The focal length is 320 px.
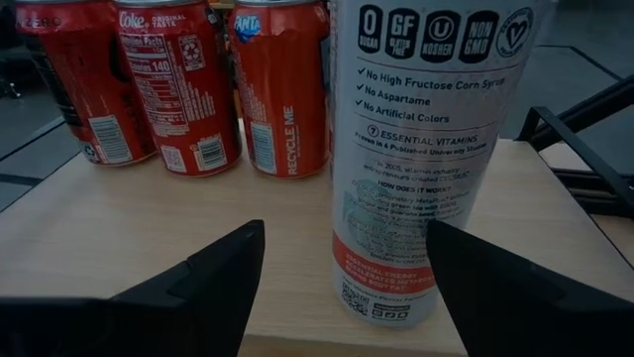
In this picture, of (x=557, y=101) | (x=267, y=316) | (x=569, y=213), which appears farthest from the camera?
(x=557, y=101)

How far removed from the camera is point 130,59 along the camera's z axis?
195 millimetres

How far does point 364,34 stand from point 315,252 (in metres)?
0.139

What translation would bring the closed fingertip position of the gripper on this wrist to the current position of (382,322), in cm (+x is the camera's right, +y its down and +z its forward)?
(1.9, 4.6, 3.9)

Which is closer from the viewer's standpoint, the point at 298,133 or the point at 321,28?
the point at 321,28

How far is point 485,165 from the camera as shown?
10.4 centimetres

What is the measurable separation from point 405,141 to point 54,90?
253 millimetres

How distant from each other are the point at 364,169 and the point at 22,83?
12.999 feet

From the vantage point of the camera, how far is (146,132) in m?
0.257

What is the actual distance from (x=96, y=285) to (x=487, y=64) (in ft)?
0.695

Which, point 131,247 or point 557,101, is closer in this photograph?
point 131,247

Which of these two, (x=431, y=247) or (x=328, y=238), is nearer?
(x=431, y=247)

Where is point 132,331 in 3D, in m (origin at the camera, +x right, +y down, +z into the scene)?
(-0.025, 0.020, 0.042)

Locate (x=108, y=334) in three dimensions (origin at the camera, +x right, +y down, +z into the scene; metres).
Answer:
(-0.025, 0.018, 0.038)

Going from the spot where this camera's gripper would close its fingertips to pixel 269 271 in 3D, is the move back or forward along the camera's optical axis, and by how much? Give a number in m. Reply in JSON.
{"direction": "forward", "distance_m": 0.074}

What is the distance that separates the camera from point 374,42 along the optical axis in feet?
0.263

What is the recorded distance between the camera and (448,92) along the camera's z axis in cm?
8.1

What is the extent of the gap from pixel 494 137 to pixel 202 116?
0.183 m

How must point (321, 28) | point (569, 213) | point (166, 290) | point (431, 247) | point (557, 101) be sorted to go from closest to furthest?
point (166, 290) → point (431, 247) → point (321, 28) → point (569, 213) → point (557, 101)

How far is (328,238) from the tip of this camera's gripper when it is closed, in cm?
9.5

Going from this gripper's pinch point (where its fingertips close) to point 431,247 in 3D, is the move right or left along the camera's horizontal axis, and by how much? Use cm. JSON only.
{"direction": "right", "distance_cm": 2.6}

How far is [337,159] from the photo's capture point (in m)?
0.114

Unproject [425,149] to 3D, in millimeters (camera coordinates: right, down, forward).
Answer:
(31, -9, 92)

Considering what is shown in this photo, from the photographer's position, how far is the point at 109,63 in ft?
0.715

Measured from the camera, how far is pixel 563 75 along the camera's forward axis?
3224mm

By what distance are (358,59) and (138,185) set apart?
0.223 metres

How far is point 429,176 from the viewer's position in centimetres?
9.8
